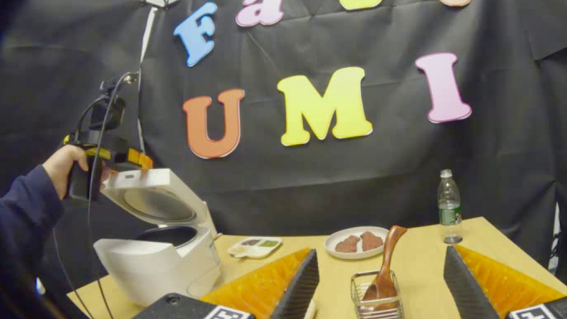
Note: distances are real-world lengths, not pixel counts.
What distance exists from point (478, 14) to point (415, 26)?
0.877 feet

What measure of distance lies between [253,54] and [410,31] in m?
0.639

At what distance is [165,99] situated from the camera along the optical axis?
115.3 cm

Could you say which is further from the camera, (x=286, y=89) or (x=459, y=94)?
(x=286, y=89)

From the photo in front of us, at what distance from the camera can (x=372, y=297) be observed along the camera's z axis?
0.350 meters

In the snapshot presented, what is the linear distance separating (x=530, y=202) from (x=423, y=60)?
75.6 cm

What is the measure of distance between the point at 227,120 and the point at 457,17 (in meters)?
1.026

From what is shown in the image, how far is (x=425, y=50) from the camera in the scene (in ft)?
2.619

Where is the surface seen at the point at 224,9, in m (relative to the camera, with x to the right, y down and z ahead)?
(-0.351, -0.769, 1.069)

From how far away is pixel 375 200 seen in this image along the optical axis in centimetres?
90.1

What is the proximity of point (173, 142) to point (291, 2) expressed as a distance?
33.29 inches

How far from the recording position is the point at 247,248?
0.808 metres

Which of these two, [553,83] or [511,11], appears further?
[511,11]

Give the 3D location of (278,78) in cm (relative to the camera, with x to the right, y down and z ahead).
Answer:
(-3.5, -35.5, 102.0)

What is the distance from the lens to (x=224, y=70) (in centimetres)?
108.2

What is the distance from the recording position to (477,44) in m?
0.696

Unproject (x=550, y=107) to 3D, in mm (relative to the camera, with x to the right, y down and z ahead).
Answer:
(928, -212, 578)

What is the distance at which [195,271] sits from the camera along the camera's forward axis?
1.611ft

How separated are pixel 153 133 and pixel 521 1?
173.1 cm

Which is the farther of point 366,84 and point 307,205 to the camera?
point 307,205

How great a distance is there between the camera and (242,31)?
3.454ft
